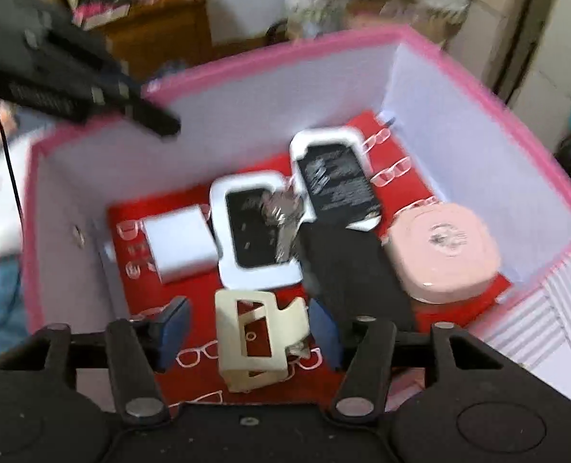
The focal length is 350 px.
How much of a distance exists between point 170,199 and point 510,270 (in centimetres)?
27.6

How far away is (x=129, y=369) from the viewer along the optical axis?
0.218 feet

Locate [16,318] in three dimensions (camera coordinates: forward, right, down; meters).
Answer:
(0.457, -0.447, 0.152)

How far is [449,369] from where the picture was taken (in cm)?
6.9

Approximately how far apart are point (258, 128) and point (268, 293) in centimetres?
13.5

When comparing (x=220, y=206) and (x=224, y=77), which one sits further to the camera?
(x=220, y=206)

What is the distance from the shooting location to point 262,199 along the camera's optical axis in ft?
0.880

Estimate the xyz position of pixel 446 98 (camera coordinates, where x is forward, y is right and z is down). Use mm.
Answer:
(240, 126, -101)

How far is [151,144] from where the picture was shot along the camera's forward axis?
0.236m

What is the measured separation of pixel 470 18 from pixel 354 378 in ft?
4.186

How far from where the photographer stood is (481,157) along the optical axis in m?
0.231

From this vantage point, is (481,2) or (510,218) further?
(481,2)

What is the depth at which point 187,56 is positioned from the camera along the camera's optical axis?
40.43 inches

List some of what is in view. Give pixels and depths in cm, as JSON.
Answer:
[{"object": "hair clip", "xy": [254, 335], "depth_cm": 19.8}, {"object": "white block", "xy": [177, 246], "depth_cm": 23.2}]

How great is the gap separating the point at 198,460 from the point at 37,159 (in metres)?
0.212

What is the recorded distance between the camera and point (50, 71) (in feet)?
0.427

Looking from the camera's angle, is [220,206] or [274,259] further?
[220,206]

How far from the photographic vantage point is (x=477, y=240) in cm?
22.0
